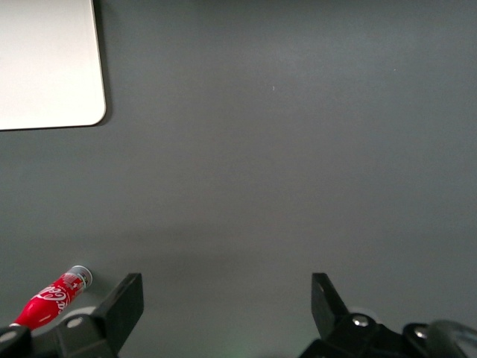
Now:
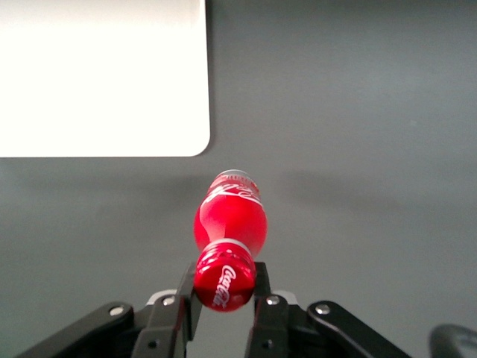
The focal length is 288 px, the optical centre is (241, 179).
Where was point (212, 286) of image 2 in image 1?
moved
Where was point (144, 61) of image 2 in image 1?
[47, 51]
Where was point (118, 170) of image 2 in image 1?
[31, 144]
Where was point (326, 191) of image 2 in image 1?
[209, 154]
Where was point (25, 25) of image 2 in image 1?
out of view
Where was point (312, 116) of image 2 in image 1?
[190, 90]
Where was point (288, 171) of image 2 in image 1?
[174, 139]
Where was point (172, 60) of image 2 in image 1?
[71, 49]
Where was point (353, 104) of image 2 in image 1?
[223, 77]
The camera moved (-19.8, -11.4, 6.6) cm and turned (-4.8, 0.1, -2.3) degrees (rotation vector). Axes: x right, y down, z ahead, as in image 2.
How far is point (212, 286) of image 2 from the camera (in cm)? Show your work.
Same point in image 1: it moved, so can't triangulate
Depth ≈ 12.5 cm
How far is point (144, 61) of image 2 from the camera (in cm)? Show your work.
Same point in image 1: (47, 51)
Lens distortion: small
With the camera's turn undone = (47, 51) rotated by (4.8, -0.1, 2.3) degrees = (44, 13)
Disparity in x = 44 − 144 = -100 px
Pixels from centre = 44 − 241 = -197 px
Depth = (focal length × move right − pixels from centre × move ahead) ÷ disparity = (288 × (-19.8) − (-197) × 6.6) ÷ (-100) = (-5702.4 − (-1300.2)) ÷ (-100) = -4402.2 ÷ (-100) = 44.0 cm
